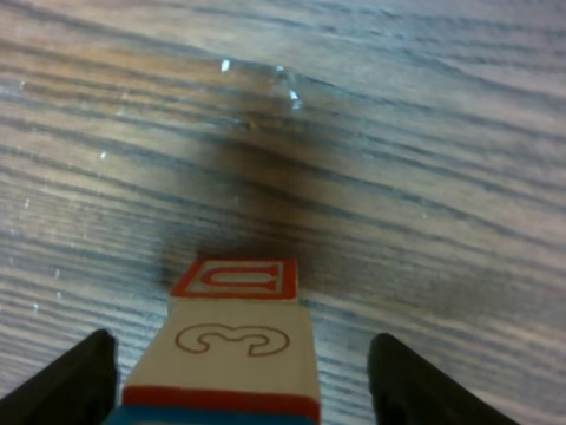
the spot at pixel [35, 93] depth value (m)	0.106
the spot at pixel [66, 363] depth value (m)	0.070
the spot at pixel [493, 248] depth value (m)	0.113
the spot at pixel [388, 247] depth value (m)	0.113
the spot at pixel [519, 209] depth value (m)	0.111
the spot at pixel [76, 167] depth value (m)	0.109
